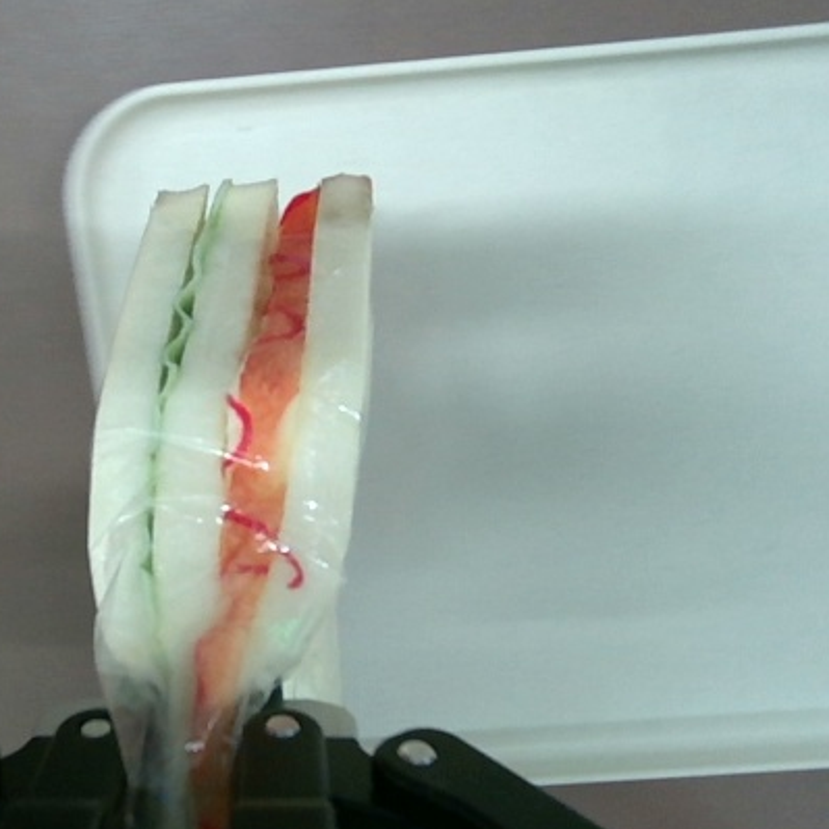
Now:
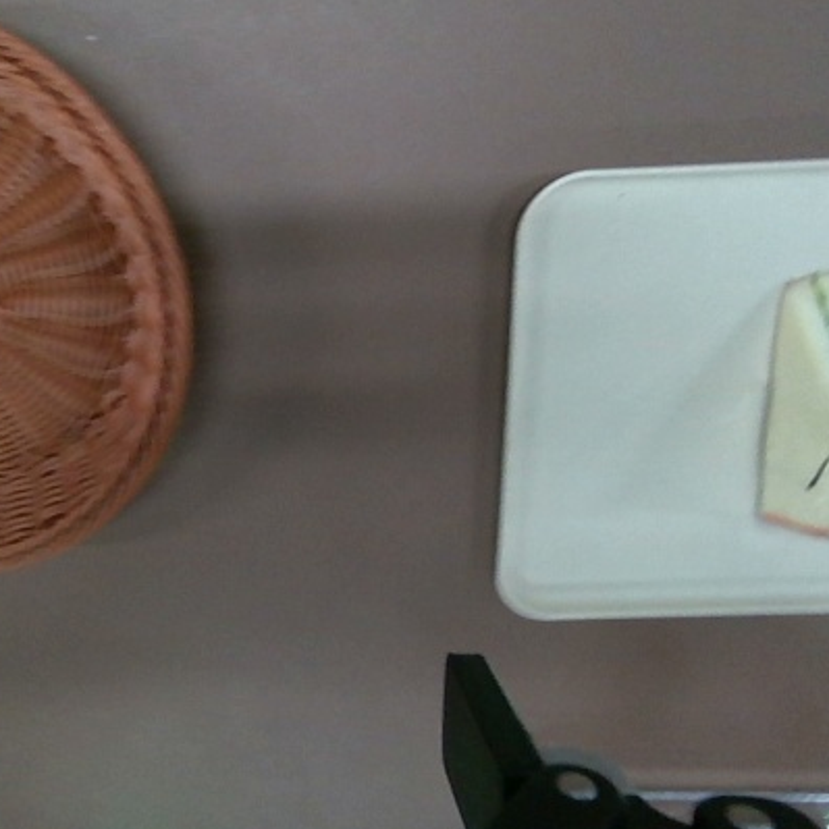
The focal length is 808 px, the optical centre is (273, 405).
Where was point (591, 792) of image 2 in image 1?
on the gripper
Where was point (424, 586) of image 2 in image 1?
hidden
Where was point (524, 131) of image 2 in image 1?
[68, 32]
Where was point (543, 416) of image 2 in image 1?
hidden
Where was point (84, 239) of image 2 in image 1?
out of view
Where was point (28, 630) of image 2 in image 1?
out of view
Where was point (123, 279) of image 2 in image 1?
out of view
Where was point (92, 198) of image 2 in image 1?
out of view
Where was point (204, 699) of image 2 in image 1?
out of view
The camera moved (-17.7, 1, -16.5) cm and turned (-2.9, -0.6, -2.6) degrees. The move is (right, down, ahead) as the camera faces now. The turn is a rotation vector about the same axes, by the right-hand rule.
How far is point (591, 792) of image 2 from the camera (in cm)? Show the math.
Same point in image 1: it moves with the camera, so can't triangulate
Depth by eye ≈ 10.1 cm
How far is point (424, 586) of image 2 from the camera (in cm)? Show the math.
Same point in image 1: hidden, so can't triangulate
Depth by eye ≈ 50.0 cm
